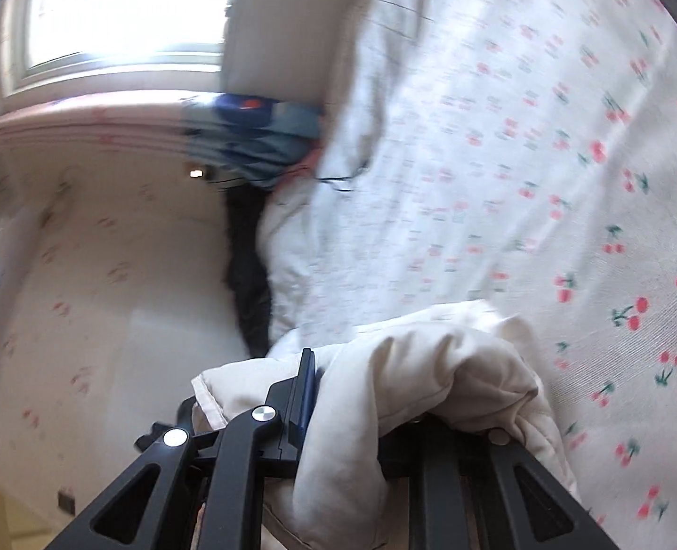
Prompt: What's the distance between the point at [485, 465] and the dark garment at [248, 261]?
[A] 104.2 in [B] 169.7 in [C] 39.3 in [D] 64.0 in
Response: [C]

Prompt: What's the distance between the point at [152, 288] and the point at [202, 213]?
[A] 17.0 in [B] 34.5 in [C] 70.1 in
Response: [A]

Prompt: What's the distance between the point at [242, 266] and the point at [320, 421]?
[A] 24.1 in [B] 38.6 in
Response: [B]

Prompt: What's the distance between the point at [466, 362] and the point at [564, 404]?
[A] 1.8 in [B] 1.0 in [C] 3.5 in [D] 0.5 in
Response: [C]

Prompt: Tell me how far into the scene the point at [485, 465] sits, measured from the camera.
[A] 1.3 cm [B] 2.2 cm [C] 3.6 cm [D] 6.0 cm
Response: [D]

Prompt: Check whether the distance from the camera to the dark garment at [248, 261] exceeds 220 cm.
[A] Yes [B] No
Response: [B]

